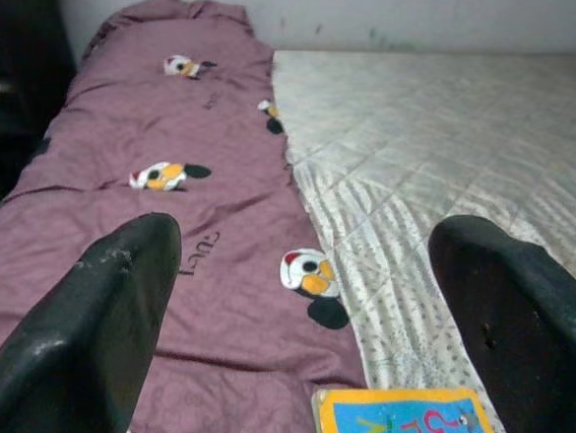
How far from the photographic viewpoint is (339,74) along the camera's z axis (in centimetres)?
114.0

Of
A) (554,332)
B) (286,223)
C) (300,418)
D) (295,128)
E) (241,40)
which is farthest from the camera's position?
(241,40)

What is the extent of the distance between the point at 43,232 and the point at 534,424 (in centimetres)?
62.6

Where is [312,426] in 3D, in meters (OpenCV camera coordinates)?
(0.022, 0.187, 0.359)

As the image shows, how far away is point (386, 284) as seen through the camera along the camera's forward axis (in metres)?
0.548

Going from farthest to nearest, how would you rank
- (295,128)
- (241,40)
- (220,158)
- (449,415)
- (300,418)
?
1. (241,40)
2. (295,128)
3. (220,158)
4. (449,415)
5. (300,418)

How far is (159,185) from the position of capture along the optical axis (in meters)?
0.654

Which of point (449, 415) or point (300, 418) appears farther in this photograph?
point (449, 415)

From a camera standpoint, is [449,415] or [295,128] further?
[295,128]

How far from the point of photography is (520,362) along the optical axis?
0.067 m

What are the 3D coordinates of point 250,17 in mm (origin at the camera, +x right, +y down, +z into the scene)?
(-115, -615, 1224)

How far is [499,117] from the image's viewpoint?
986 mm

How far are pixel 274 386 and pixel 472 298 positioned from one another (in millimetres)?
330

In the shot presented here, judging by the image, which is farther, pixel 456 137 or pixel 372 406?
pixel 456 137

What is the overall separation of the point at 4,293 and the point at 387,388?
0.456m

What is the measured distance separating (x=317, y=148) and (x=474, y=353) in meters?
0.751

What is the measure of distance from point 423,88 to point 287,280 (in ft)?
2.690

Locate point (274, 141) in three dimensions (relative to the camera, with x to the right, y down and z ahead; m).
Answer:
(-0.027, -0.145, 0.774)

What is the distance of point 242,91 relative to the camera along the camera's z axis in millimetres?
934

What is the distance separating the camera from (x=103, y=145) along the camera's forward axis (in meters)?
0.742

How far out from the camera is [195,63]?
1.024 meters

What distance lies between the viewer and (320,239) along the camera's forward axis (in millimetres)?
609

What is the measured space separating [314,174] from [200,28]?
641 millimetres
